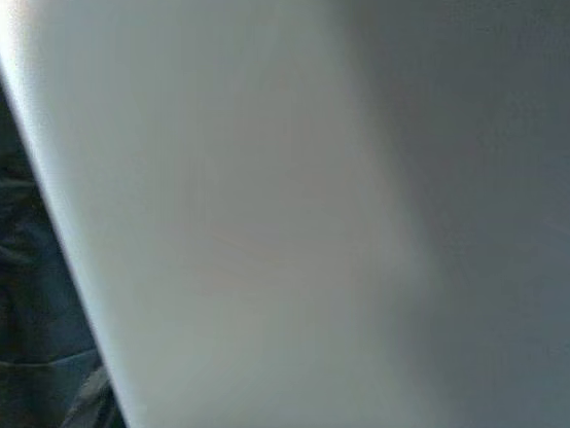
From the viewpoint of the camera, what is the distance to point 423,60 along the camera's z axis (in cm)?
4.8

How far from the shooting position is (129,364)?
0.061m

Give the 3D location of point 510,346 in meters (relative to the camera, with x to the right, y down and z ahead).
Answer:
(0.031, 0.018, 0.057)

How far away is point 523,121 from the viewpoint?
5.0 cm

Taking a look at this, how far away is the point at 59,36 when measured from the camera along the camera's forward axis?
53mm

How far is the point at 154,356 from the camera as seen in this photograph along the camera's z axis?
61 millimetres

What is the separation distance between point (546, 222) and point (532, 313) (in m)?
0.012

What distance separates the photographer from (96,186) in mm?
57

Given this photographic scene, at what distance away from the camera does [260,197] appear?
5.5cm

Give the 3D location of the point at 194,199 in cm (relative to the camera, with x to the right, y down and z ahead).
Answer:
(-1.2, -0.2, 5.5)

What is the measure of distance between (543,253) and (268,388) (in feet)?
0.137

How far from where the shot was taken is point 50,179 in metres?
0.057

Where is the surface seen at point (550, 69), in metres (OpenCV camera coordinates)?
(0.029, -0.016, 0.045)

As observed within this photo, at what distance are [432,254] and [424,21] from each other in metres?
0.029

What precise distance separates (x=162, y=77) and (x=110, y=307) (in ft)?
0.108

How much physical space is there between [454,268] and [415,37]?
2.9 centimetres

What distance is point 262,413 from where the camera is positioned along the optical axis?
0.062 meters

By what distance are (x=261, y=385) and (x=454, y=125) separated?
44mm
